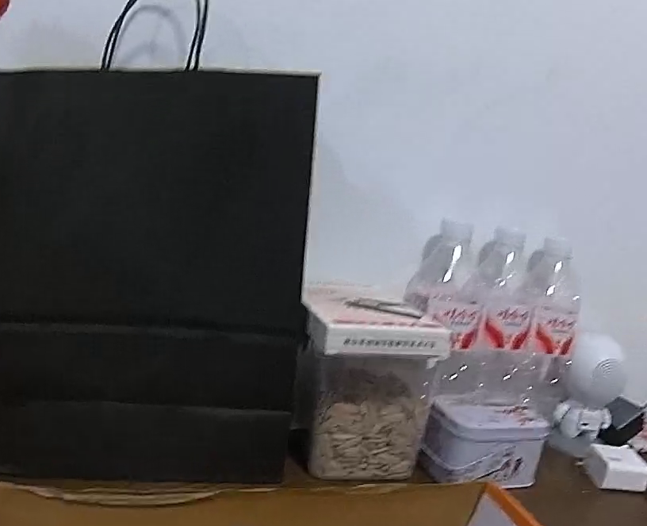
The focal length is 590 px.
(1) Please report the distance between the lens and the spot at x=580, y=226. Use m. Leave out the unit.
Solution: 0.630
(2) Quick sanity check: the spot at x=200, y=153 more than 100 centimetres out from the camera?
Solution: no
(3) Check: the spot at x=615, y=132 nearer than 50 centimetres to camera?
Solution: no
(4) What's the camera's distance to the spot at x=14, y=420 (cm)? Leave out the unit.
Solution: 41.1
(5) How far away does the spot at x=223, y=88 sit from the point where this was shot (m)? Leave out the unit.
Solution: 0.422
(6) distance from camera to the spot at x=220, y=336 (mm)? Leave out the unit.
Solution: 441
